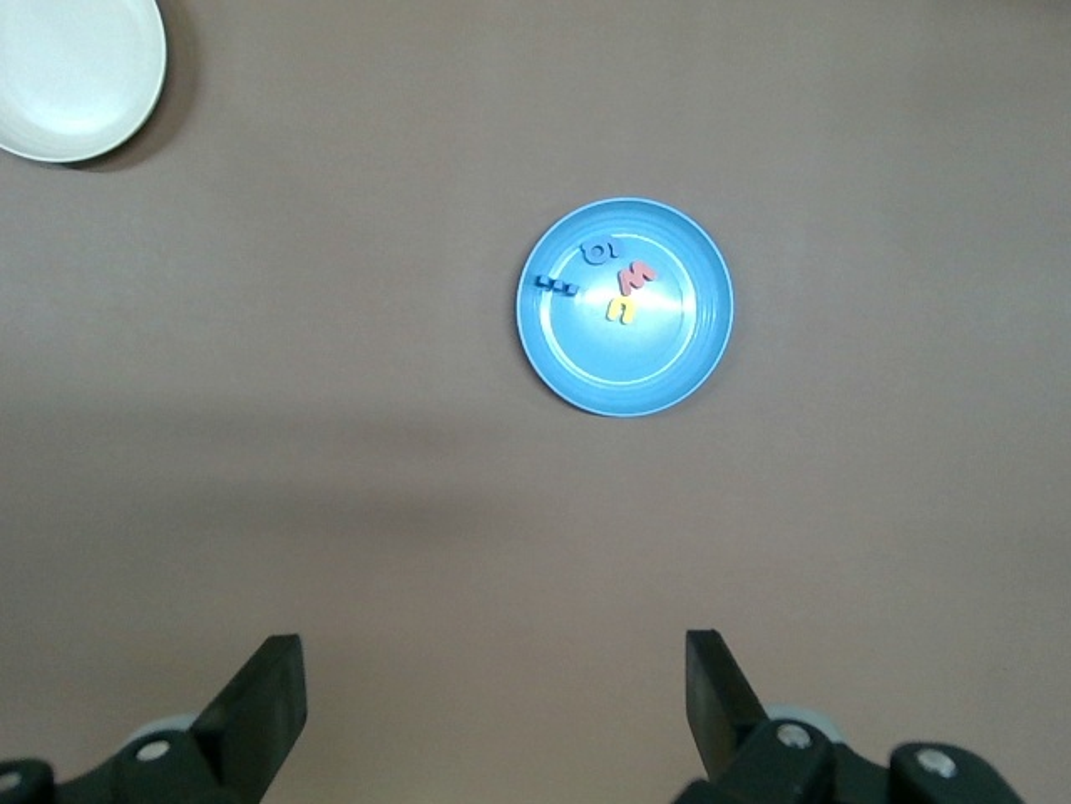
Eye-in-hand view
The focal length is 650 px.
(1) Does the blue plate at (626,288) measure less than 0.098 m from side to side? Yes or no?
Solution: no
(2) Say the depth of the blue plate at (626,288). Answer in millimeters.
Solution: 602 mm
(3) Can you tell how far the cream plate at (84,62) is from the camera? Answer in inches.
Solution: 22.5 in
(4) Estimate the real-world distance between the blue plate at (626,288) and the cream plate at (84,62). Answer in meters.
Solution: 0.525 m
